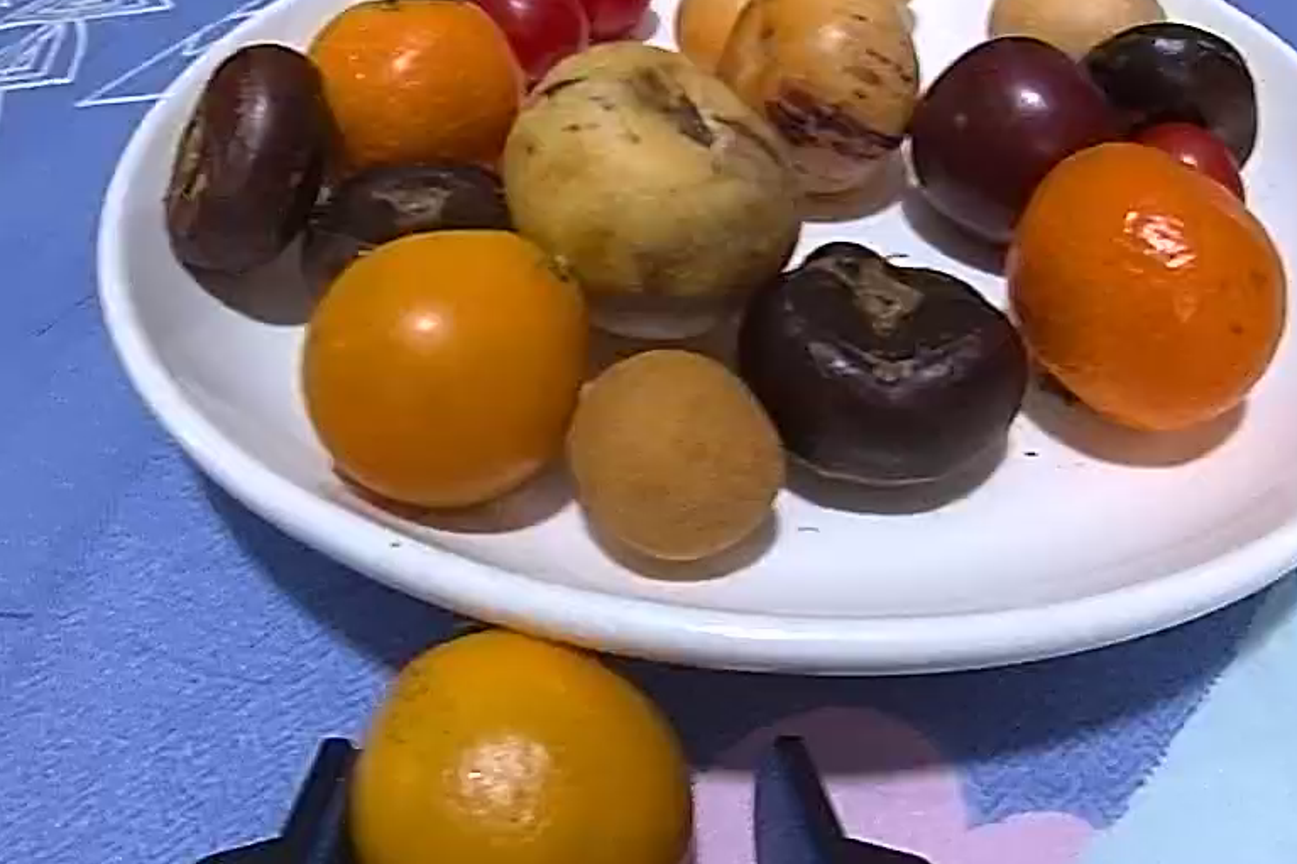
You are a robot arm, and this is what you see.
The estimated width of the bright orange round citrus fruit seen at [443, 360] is 37 mm.
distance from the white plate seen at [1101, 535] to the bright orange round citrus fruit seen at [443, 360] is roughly 95 mm
